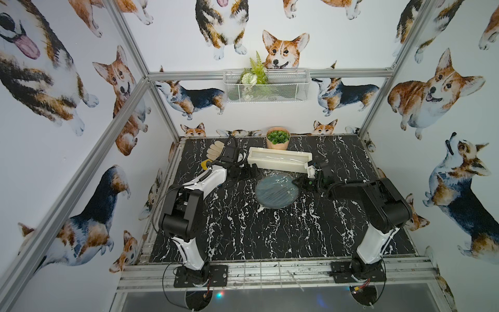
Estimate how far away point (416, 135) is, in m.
0.853
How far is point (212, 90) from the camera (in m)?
1.024
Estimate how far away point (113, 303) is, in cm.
70.7
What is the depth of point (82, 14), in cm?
61.4
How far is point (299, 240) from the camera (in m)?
0.838
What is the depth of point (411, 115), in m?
0.877
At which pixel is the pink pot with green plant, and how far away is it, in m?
(278, 137), 1.034 m
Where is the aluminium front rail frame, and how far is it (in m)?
(411, 274), 0.760 m
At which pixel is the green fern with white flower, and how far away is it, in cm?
(256, 74), 83.5 cm
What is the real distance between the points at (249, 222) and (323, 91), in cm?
77.8
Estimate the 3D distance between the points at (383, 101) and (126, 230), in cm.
136.7
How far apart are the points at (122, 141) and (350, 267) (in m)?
1.027
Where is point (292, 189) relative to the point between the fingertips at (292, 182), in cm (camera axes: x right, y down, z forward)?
-0.6, 3.3, -2.8
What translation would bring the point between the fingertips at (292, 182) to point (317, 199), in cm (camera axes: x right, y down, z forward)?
11.7, 8.0, -2.5
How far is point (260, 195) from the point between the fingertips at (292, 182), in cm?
17.9
